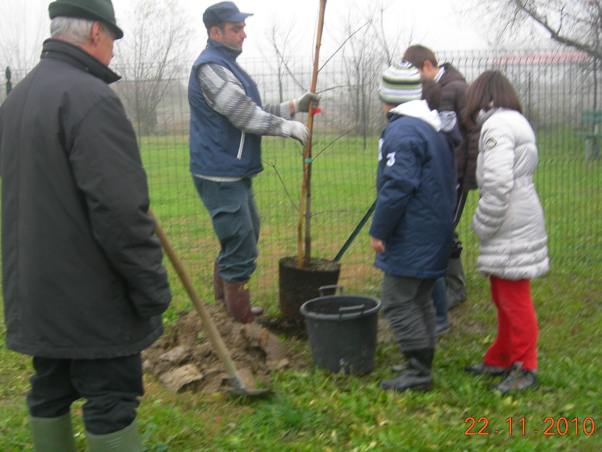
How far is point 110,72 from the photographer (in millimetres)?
2372

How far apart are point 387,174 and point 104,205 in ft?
5.57

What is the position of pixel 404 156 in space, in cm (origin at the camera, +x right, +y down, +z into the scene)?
(56, -37, 328)

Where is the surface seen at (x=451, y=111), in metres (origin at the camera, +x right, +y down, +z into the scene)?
(1.04, -0.79, 4.19)

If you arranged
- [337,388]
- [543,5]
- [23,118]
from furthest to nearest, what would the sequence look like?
[543,5] > [337,388] > [23,118]

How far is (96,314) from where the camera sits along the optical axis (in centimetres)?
221

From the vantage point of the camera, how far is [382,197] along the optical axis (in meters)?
3.31

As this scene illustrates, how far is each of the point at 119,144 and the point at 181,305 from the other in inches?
118

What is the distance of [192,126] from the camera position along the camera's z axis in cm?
425

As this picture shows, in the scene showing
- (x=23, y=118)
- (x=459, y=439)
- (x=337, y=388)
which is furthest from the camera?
(x=337, y=388)

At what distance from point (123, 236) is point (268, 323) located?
8.41 feet

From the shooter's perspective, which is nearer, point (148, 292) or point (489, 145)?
point (148, 292)

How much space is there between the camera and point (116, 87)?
5.41 meters

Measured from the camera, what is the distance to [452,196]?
11.5 ft

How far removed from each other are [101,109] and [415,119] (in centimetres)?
185

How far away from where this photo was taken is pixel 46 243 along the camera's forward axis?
216 cm

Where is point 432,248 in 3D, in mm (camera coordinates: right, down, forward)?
(724, 123, 3383)

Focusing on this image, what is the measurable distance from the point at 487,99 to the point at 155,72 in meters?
2.98

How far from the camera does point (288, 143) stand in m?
5.56

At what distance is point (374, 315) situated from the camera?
12.4 ft

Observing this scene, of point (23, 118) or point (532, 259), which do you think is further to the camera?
point (532, 259)

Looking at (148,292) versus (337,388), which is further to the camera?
(337,388)

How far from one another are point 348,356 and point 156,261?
1824mm
